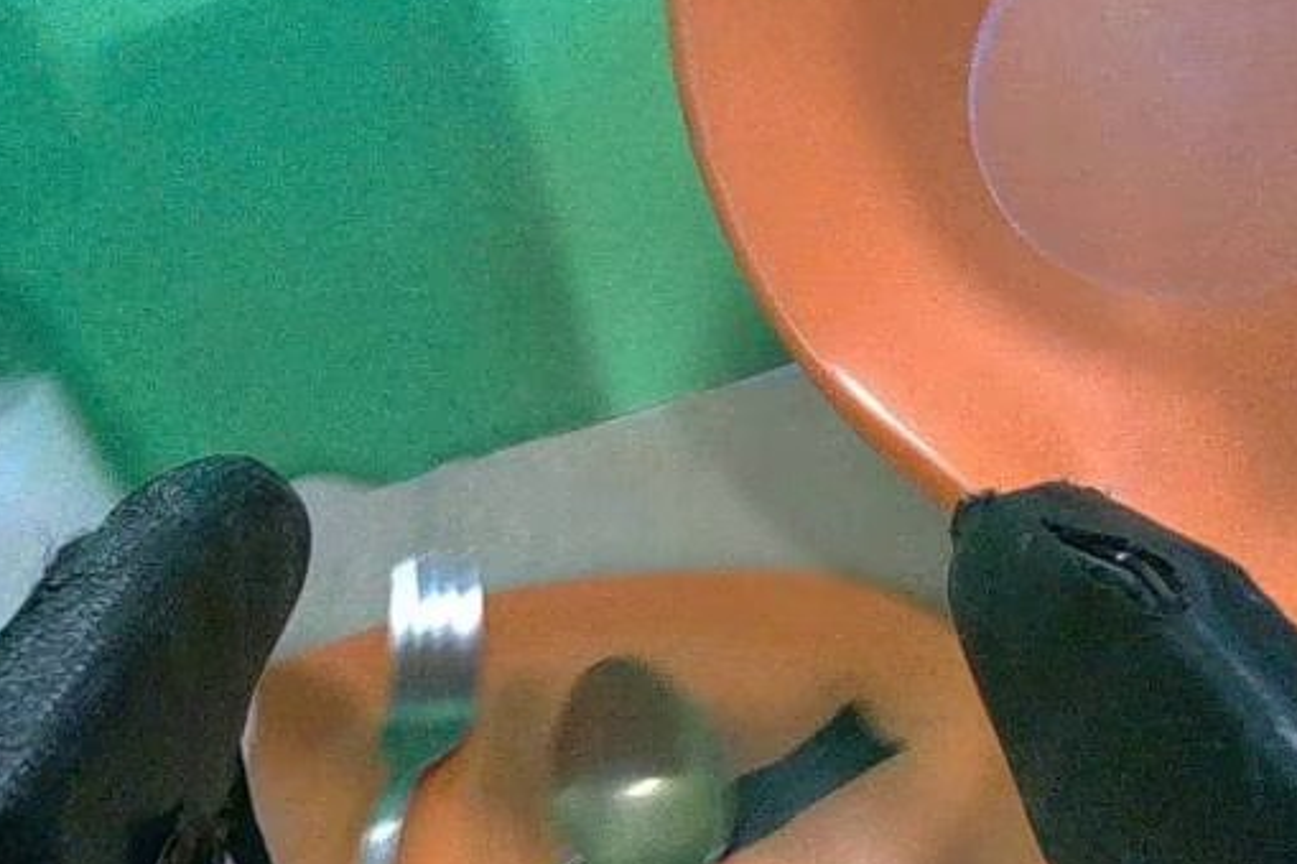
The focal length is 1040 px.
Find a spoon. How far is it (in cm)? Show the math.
Location: (640, 776)
Opposite edges: (554, 820), (732, 820)
Size in pixels = 732 - 554 = 178 px
Actual size ~ 3.9 cm
Distance from the camera = focal length * actual size / size in pixels = 1040 * 3.9 / 178 = 22.8 cm
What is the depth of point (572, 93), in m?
0.305
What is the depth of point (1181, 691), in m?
0.067
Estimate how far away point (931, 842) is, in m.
0.204
